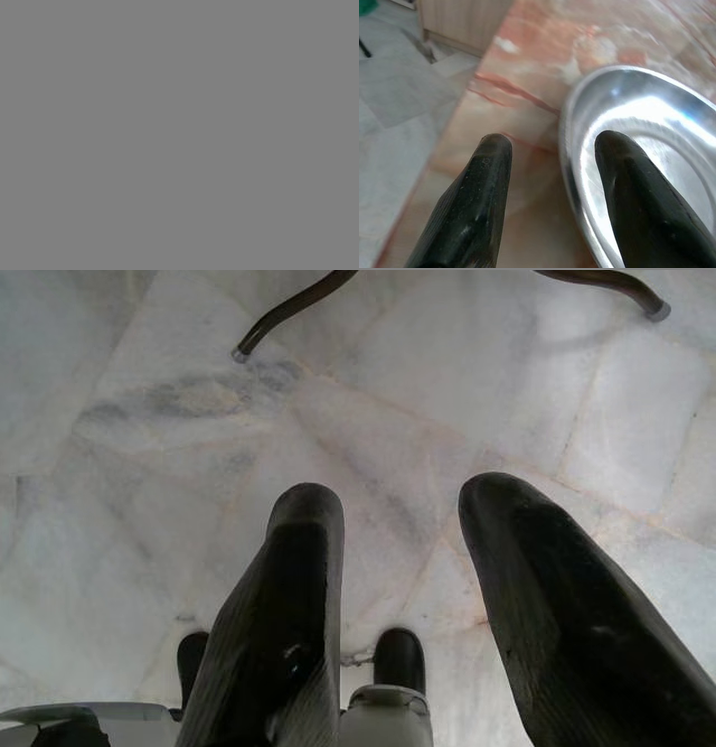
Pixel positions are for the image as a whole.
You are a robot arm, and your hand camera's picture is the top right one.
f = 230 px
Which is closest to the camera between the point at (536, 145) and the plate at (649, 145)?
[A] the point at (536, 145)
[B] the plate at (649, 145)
[A]

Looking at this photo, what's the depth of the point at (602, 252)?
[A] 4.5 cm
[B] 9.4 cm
[B]

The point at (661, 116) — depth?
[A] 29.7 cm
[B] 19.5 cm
[B]

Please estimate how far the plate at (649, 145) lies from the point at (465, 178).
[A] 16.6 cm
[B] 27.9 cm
[A]

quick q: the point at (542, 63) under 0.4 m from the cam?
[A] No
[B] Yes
[B]

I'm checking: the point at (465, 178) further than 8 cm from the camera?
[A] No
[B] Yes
[A]

